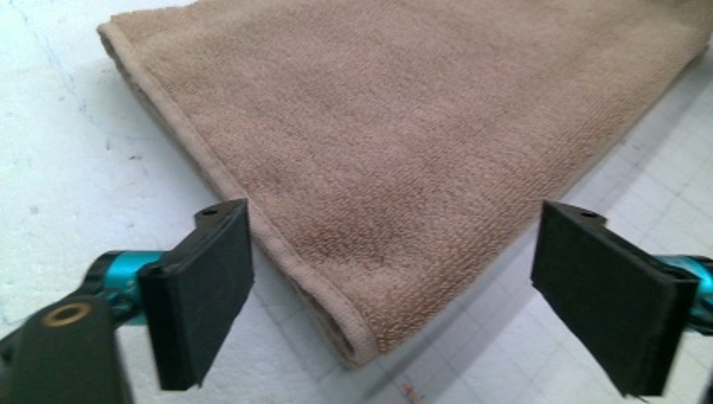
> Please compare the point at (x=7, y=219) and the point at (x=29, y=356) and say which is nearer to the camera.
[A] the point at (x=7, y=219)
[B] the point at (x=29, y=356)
B
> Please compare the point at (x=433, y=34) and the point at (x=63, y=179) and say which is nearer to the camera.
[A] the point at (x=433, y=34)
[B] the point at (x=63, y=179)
B
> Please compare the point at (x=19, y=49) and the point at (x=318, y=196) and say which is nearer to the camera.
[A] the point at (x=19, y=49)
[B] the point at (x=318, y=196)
B
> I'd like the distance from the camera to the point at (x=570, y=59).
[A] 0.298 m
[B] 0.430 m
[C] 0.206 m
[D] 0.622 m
C
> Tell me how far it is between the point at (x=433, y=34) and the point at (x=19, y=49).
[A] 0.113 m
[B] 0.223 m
B
